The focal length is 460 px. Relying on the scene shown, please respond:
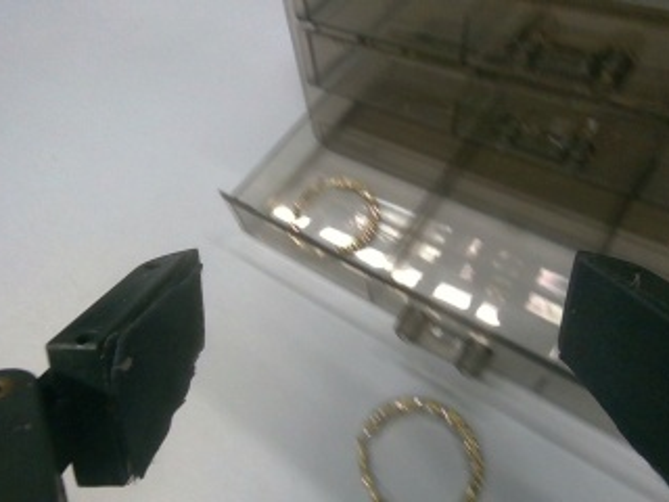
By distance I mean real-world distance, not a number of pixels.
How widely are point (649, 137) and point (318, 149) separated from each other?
0.154m

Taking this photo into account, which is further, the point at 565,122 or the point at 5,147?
the point at 5,147

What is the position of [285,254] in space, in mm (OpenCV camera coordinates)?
(-23, 1, 216)

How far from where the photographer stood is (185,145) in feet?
0.895

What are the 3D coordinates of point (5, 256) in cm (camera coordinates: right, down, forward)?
(-17.7, 0.3, 24.3)

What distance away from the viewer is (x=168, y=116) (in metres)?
0.291

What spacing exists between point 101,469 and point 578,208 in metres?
0.205

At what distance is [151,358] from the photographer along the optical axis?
7.3 cm

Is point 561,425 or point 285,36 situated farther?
point 285,36

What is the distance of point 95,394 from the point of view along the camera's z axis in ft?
0.208

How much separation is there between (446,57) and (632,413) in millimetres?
134

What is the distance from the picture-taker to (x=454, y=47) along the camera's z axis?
6.36 inches

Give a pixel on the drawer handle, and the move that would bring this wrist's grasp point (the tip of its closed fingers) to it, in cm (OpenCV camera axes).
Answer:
(442,337), offset (3.1, 2.6, 5.7)

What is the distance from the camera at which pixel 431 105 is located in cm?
18.7

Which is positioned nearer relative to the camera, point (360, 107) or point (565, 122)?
point (565, 122)

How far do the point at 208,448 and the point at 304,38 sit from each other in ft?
0.580

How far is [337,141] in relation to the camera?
25.2 cm

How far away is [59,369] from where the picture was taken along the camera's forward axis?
63mm
